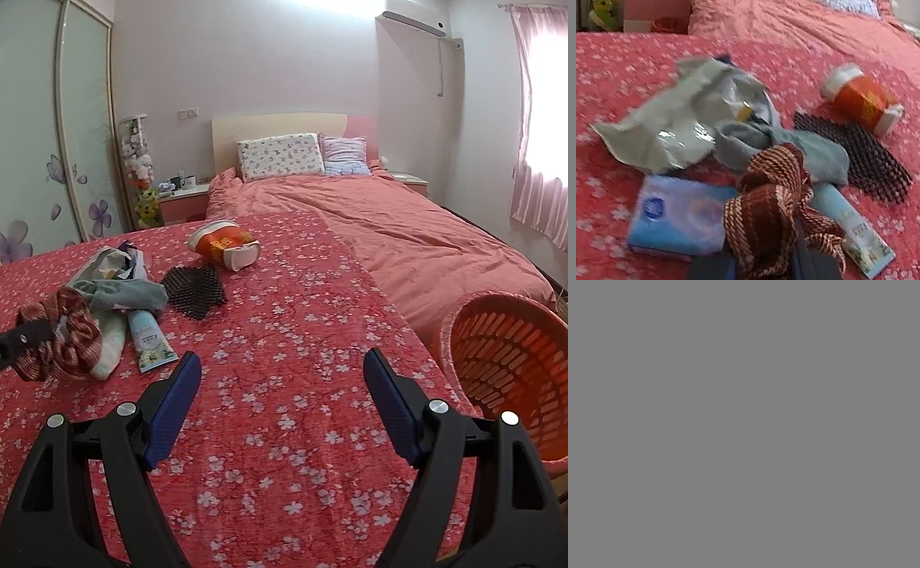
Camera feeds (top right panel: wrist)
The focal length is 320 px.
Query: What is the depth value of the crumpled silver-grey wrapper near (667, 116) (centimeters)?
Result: Roughly 22.7 cm.
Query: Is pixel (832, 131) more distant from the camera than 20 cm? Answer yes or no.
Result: yes
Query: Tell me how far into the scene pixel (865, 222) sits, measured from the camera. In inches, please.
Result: I'd estimate 8.5 in.
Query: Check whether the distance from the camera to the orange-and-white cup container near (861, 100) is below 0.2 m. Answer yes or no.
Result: no
